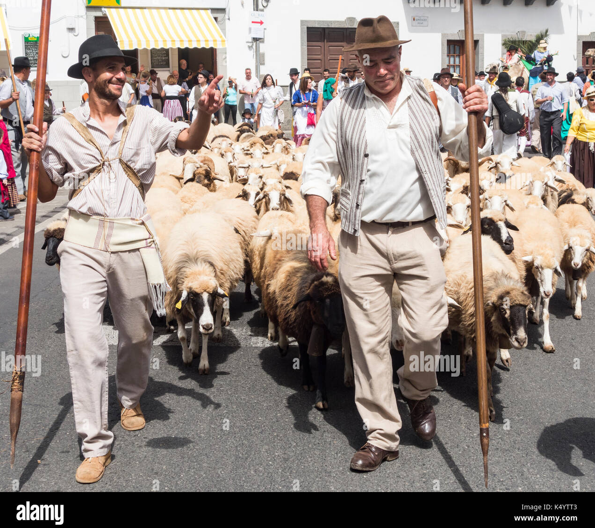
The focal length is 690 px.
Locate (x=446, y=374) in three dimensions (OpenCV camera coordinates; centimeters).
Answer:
(112, 84, 518)

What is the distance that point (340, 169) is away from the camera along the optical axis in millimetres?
3778

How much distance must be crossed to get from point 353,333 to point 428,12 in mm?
22379

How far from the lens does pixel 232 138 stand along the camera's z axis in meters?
15.0

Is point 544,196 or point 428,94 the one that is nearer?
point 428,94

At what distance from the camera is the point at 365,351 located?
3.63 metres

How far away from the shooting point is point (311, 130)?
16706 mm

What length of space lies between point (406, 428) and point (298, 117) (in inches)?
516

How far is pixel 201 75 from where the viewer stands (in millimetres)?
15938

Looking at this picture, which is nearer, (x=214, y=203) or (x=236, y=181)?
(x=214, y=203)

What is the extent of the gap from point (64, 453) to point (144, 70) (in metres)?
21.3

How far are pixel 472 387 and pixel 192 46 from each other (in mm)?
17082

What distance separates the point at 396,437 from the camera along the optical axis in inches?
146

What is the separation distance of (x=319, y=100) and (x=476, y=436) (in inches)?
450

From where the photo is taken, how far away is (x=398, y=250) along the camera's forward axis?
3.56m

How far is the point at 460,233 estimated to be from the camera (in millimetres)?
6267

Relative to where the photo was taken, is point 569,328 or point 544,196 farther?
point 544,196

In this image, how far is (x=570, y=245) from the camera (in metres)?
6.54

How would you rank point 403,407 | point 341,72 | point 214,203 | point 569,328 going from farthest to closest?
point 341,72 → point 214,203 → point 569,328 → point 403,407

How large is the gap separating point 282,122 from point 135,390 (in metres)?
17.1

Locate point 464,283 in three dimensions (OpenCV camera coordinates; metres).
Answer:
(1.20, 0.14, 4.95)

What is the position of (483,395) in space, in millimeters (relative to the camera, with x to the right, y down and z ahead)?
(917, 647, 3383)

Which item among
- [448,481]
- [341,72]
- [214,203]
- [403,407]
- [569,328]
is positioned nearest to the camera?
[448,481]
